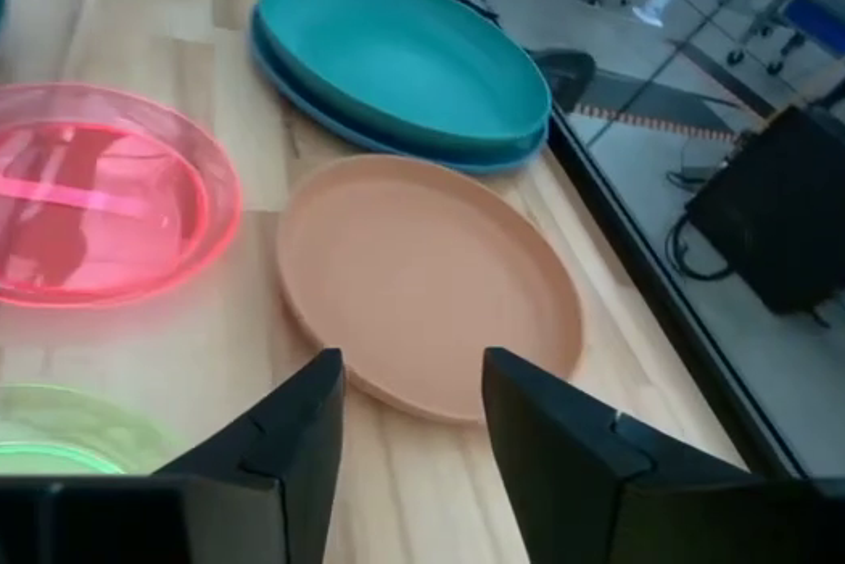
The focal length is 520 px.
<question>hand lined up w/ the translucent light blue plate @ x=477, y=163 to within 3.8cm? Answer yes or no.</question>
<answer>No</answer>
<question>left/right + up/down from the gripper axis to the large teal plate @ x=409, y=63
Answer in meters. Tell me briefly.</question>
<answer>It's 0.022m right and 0.072m up.</answer>
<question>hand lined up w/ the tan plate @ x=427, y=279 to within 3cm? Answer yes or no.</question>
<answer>No</answer>
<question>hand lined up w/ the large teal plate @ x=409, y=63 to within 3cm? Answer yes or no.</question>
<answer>No</answer>
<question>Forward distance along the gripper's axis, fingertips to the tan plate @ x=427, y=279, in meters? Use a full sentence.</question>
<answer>Along where the gripper points, the separation between its tips and the tan plate @ x=427, y=279 is 0.199m.</answer>
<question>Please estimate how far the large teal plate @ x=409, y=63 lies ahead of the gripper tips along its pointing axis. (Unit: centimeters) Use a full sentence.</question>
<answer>Along where the gripper points, the separation between its tips and the large teal plate @ x=409, y=63 is 41.0cm.</answer>
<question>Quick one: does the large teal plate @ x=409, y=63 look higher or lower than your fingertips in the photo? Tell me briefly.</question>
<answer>The large teal plate @ x=409, y=63 is higher in the photo.</answer>
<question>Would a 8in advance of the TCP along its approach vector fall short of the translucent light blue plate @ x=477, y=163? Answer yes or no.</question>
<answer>Yes</answer>
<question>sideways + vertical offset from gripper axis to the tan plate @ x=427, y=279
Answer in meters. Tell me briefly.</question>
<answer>Shift 0.022m right and 0.056m down.</answer>
